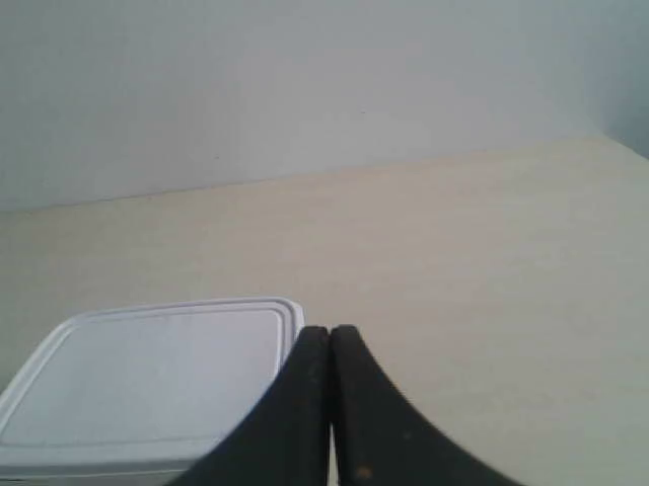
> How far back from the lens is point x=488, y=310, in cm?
41.1 cm.
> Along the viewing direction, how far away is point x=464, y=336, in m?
0.388 m.
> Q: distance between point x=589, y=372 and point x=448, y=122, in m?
0.395 m.
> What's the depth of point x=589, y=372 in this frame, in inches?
13.6 in.
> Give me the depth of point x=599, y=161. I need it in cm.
63.0 cm.
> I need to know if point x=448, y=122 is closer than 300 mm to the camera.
No.
